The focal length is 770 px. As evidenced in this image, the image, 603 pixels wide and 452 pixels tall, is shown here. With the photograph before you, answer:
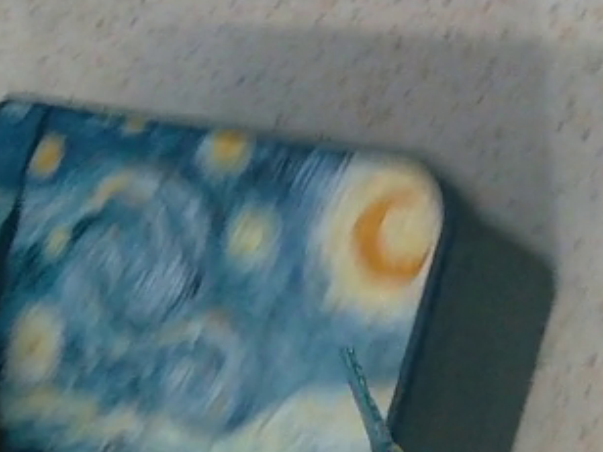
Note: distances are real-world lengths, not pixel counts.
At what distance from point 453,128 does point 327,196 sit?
0.292 ft

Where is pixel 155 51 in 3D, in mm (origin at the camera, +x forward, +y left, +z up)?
(339, 61, 75)

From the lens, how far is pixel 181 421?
18.0 cm

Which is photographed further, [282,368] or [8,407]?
[8,407]

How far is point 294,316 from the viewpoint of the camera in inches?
6.68

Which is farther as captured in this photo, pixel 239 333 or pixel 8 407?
pixel 8 407

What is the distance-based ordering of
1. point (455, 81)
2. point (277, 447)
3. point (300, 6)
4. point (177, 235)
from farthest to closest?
point (300, 6), point (455, 81), point (177, 235), point (277, 447)

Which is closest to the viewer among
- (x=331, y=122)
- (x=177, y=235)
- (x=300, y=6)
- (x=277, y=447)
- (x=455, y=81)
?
(x=277, y=447)

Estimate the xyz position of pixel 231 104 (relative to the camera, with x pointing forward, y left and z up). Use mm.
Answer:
(305, 26, 47)

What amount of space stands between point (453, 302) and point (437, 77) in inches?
3.03

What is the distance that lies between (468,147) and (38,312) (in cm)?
13.5

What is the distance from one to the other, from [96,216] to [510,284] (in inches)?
4.62

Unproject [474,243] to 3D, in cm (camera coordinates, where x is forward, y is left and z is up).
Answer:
(23.1, -5.3, -0.5)

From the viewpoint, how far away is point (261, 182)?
184 millimetres

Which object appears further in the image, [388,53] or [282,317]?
[388,53]

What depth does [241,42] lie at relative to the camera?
1.019 feet

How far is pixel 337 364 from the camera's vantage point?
0.160 meters

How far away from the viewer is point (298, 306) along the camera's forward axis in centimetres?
16.9

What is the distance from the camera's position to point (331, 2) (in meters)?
0.289

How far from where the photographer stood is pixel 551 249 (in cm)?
21.6

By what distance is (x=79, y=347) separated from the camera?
20.5cm

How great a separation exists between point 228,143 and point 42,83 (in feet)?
0.716

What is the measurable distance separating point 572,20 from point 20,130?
172 millimetres
